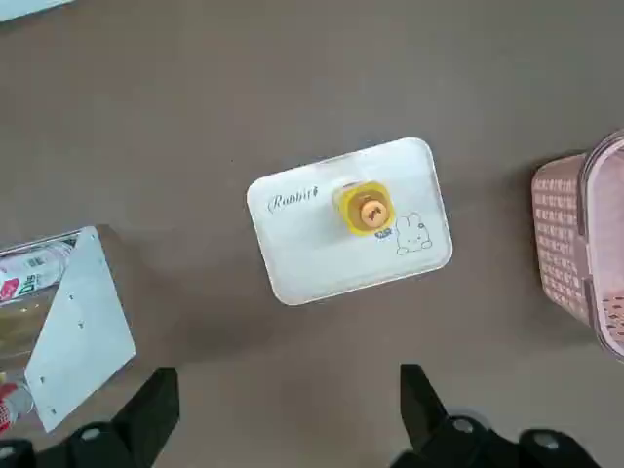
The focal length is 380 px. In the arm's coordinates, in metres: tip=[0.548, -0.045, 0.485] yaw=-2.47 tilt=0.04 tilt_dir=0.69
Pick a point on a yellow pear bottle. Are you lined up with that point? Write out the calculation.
Yellow pear bottle: pixel (366, 210)
Spot straight below the gripper: (319, 235)
Error right in the image ≈ 0.056 m
Error up in the image ≈ 0.053 m
Image right, in the arm's axes = (cos(yaw), sin(yaw)) = (cos(-2.47), sin(-2.47)) = (-0.783, -0.622)
Image up, in the arm's axes = (-sin(yaw), cos(yaw)) = (0.622, -0.783)
Move = error right × image right + error up × image up = 0.056 × (-0.783, -0.622) + 0.053 × (0.622, -0.783) = (-0.011, -0.076) m
New position = tip + move = (0.548, -0.045) + (-0.011, -0.076) = (0.537, -0.121) m
Length of the move = √((-0.011)² + (-0.076)²) = 0.077 m
Lined up (within 0.02 m)? 0.077 ≥ 0.02, so no
